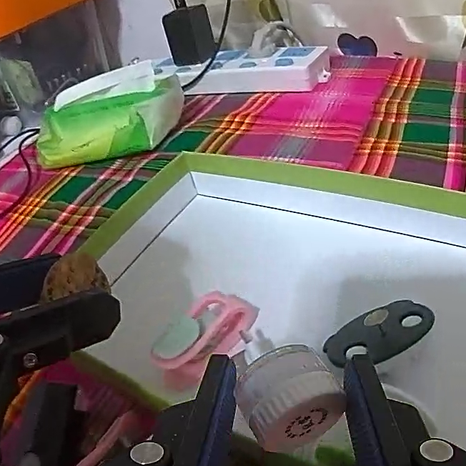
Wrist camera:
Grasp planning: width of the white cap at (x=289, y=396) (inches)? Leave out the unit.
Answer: 1.0
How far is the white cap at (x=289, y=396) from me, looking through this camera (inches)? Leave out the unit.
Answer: 4.2
